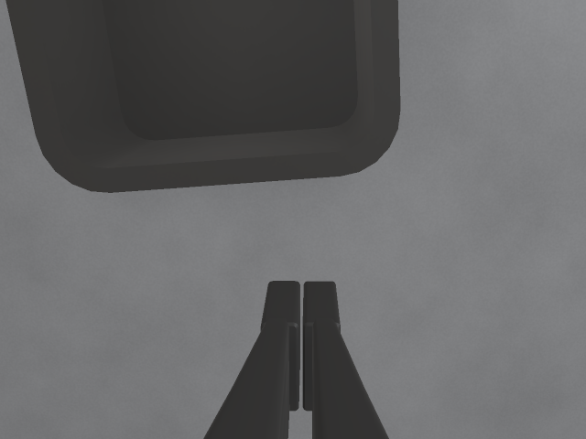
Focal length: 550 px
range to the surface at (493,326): 20 cm
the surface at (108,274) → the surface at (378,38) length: 13 cm
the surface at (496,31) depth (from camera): 17 cm
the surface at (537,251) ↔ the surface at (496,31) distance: 8 cm
